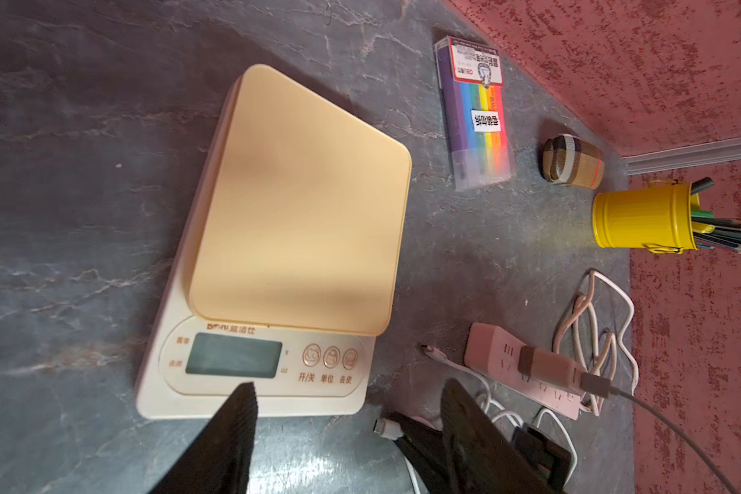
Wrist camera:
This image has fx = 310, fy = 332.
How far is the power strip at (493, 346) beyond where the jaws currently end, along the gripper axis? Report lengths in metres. 0.145 metres
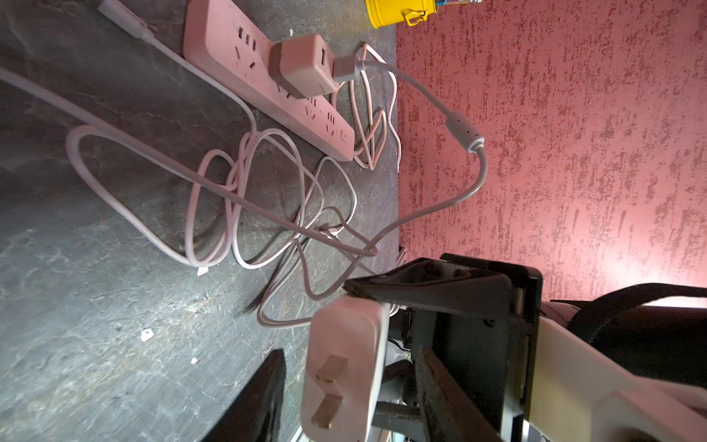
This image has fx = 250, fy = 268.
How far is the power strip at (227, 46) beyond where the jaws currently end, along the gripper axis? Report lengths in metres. 0.136 metres
